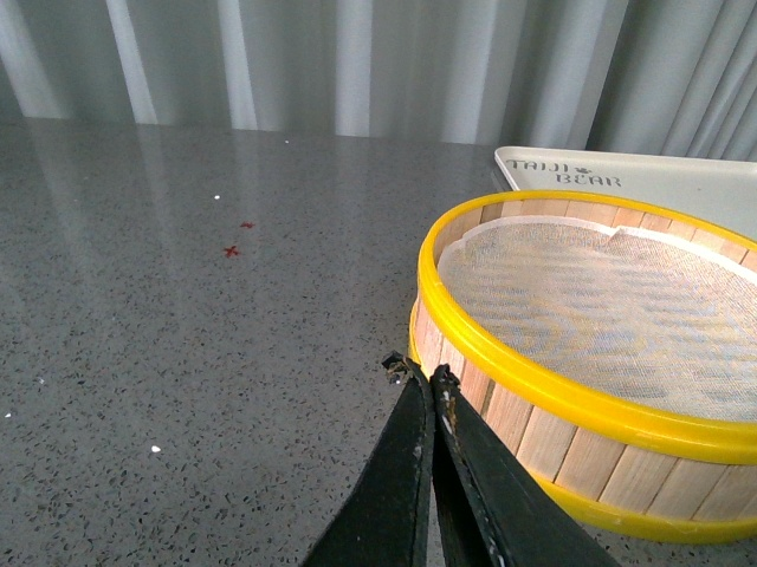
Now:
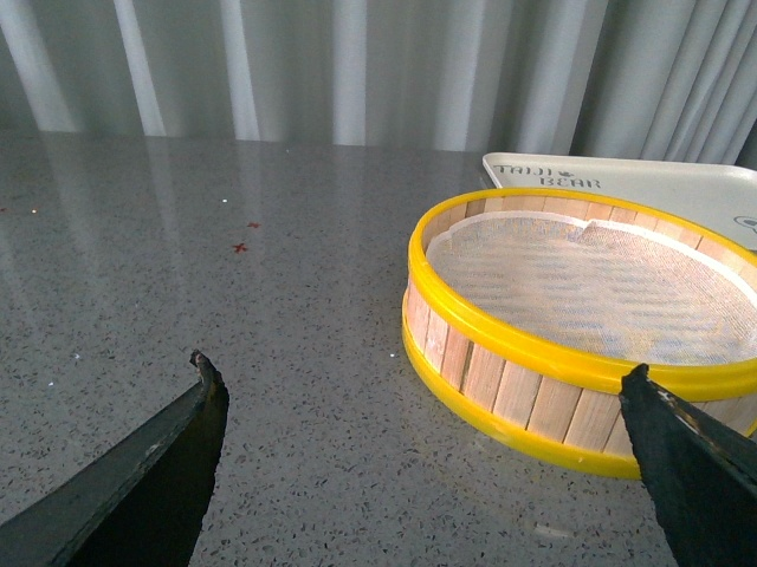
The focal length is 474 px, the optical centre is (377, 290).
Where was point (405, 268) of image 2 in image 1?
[412, 278]
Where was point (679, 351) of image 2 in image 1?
[727, 386]
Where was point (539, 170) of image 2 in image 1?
[555, 166]
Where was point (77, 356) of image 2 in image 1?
[41, 380]
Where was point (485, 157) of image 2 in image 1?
[497, 151]
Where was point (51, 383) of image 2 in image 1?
[8, 414]
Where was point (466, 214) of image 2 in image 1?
[481, 219]
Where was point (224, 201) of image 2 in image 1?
[216, 197]
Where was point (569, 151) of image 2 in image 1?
[586, 145]
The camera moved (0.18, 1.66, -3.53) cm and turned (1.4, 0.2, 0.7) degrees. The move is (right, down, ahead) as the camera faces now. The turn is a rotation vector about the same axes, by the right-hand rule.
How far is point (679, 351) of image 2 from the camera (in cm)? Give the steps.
In image 1: (727, 386)
Lens distortion: small
Corrected for the turn = (727, 386) rotated by (-1.4, -0.2, -0.7) degrees = (727, 394)
Shift in x = 727 - 679 = 48 px
Pixels from centre = 727 - 377 = 350 px
Depth = (focal length * move right - pixels from centre * move ahead) / shift = (474 * 0.18 - 350 * (-3.53)) / 48 = (85.32 - (-1235.5)) / 48 = 1320.82 / 48 = 27.5 cm
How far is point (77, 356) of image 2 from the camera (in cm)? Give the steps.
In image 1: (41, 380)
Lens distortion: small
Corrected for the turn = (41, 380) rotated by (-1.4, -0.2, -0.7) degrees = (38, 396)
Shift in y = 396 - 356 = 40 px
Pixels from centre = 396 - 290 = 106 px
Depth = (focal length * move down - pixels from centre * move ahead) / shift = (474 * 1.66 - 106 * (-3.53)) / 40 = (786.84 - (-374.18)) / 40 = 1161.02 / 40 = 29.0 cm
